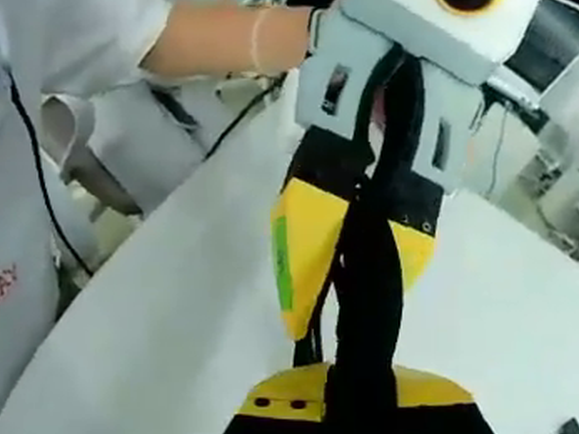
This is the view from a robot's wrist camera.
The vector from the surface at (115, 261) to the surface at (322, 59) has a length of 16cm.
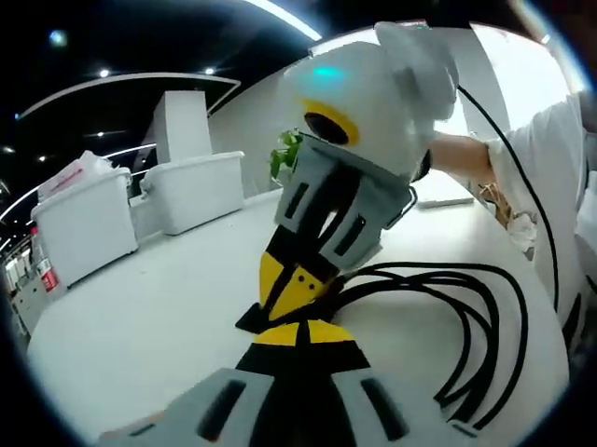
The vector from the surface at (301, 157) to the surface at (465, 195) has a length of 42cm.
